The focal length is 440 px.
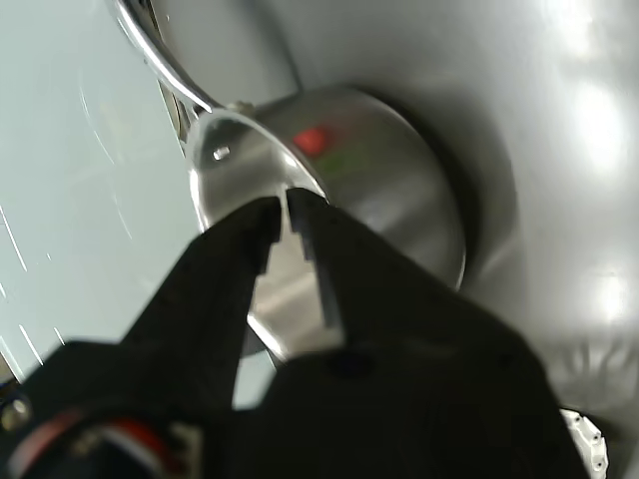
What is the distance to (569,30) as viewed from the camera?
14.8 centimetres

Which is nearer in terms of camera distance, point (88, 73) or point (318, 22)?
point (318, 22)

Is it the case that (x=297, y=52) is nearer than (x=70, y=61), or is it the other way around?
(x=297, y=52)

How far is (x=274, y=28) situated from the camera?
0.326 meters

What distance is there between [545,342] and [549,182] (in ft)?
0.372

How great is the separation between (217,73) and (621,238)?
41.6 cm

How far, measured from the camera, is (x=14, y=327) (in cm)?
45.1

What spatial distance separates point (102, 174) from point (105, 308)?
0.585 feet

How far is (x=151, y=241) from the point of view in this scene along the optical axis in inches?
21.42

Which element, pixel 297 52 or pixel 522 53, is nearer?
pixel 522 53

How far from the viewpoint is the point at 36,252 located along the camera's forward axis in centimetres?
46.7

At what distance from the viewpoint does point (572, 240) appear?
0.671 feet

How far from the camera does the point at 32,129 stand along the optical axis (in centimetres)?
45.1

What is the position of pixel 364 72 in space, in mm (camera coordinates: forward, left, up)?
(273, -38, 116)

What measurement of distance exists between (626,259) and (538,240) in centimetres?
6.1

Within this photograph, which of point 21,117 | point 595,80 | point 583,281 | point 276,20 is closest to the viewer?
point 595,80

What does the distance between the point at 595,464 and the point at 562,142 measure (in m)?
0.206

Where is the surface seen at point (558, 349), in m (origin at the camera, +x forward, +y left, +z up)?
(0.238, -0.166, -0.072)

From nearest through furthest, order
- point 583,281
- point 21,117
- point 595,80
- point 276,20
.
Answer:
point 595,80 < point 583,281 < point 276,20 < point 21,117

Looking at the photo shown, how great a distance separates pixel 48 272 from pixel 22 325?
86 millimetres

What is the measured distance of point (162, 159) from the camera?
21.51 inches

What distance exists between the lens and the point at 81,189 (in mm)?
493

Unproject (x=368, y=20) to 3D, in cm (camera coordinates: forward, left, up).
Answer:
(24.6, -3.9, 14.4)
